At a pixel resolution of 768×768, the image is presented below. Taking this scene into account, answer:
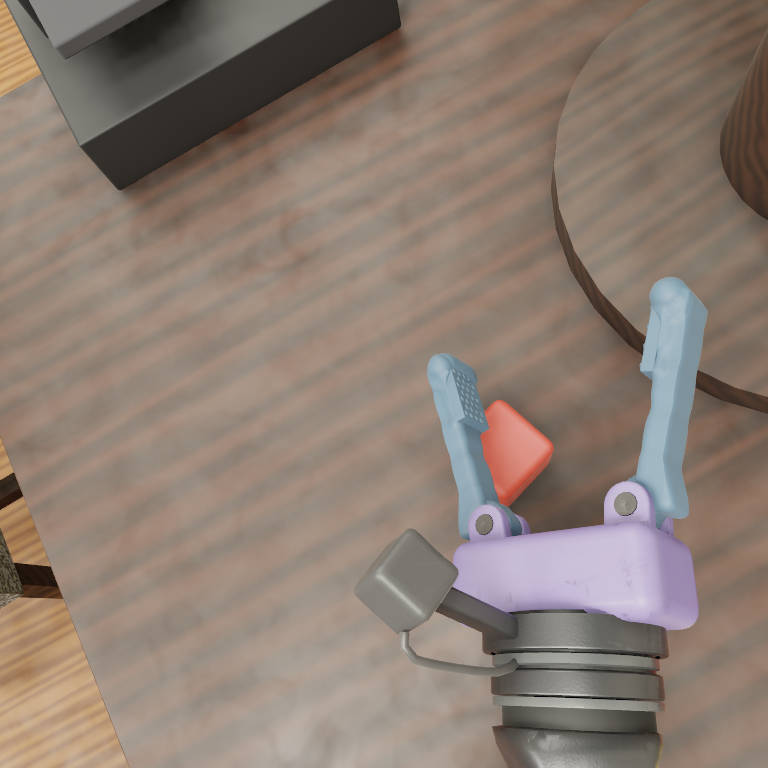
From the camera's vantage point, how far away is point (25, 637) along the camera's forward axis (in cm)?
123.0

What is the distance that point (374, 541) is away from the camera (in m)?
0.42

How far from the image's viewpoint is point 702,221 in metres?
0.42

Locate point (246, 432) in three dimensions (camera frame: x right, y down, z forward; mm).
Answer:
(-86, 30, 452)

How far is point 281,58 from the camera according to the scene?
19.54 inches

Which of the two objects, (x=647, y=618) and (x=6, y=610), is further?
(x=6, y=610)

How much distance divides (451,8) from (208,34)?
0.18 metres

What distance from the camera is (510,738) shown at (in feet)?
0.83

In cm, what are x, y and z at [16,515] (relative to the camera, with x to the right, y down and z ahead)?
(-66.3, 23.7, 129.9)

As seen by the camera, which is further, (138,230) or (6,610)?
(6,610)

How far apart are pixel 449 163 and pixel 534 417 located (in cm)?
18.6

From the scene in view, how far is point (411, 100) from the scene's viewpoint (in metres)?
0.51

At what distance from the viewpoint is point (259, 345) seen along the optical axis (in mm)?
469

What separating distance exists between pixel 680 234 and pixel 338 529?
0.865 feet

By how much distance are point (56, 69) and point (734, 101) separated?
0.43 metres

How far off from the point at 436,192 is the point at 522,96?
0.09 m

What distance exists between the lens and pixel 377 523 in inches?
16.67

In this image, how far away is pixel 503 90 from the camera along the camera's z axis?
1.645 ft

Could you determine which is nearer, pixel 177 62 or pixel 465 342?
pixel 465 342

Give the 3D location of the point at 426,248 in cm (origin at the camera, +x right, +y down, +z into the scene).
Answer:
(2.8, -8.9, 47.3)

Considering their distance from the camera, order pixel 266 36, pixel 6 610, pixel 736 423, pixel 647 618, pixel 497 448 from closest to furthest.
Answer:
pixel 647 618
pixel 497 448
pixel 736 423
pixel 266 36
pixel 6 610

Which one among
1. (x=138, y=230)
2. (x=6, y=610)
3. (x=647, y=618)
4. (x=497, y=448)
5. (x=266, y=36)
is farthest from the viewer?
(x=6, y=610)

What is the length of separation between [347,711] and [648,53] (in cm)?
44.0
